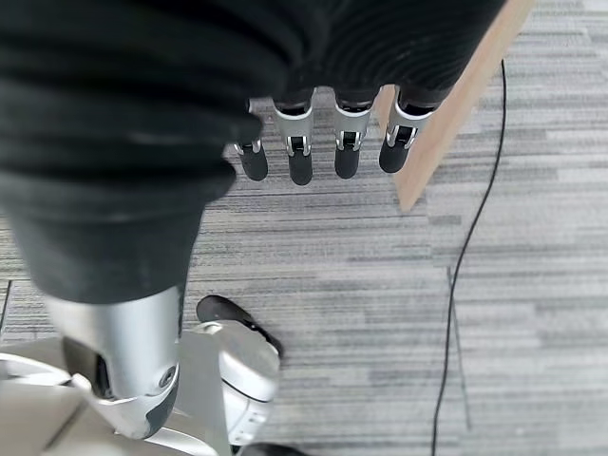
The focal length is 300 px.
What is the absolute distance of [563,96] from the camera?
0.677 meters

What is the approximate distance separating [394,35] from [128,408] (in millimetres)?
121

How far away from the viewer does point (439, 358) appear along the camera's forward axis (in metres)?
0.563

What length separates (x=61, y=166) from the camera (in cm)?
4.3

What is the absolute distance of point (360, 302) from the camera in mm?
598

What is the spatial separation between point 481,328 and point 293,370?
36.6 centimetres

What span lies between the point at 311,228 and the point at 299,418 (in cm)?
36.7

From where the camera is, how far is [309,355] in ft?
1.907

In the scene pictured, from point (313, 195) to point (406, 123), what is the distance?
532 mm

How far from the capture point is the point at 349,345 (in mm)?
581

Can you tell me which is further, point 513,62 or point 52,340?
point 513,62

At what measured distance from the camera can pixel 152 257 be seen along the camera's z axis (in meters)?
0.059

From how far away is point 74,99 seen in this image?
0.041 metres

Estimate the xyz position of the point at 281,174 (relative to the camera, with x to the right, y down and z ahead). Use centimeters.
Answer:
(-1.7, -15.3, 67.9)

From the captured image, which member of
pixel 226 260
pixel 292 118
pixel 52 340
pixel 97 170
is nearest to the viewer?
pixel 97 170

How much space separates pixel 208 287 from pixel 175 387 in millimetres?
529

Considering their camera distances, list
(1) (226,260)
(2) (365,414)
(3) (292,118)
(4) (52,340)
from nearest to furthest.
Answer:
(3) (292,118) < (4) (52,340) < (2) (365,414) < (1) (226,260)

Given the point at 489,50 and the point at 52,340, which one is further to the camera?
the point at 489,50

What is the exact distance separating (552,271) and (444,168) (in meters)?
0.288

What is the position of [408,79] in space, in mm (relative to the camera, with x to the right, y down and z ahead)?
(34, -46, 86)

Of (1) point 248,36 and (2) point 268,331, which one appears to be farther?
(2) point 268,331

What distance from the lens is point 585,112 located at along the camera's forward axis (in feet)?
2.181

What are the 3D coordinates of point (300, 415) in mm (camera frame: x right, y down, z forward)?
(21, 322, 558)
